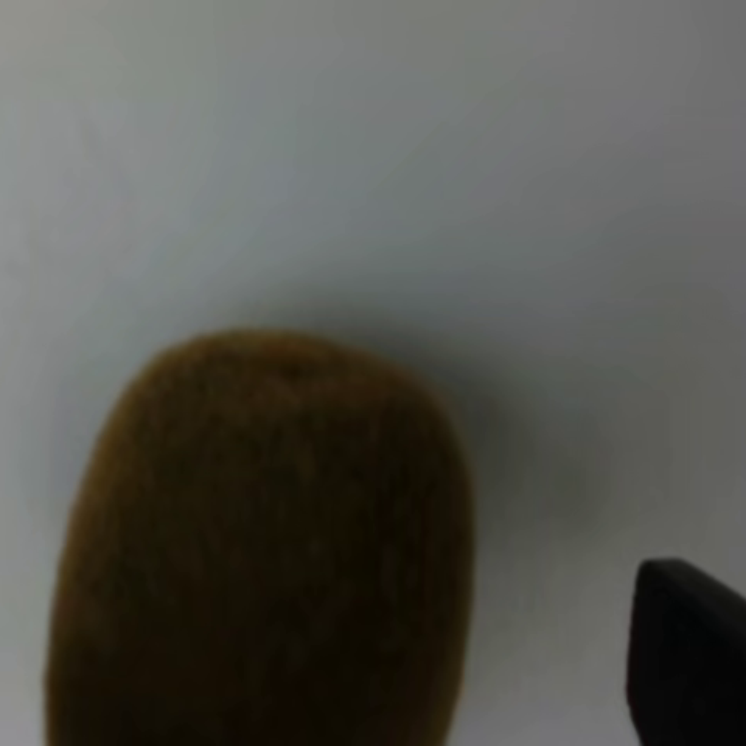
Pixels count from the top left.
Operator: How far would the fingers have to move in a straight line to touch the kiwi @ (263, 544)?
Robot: Close to 1.1 cm.
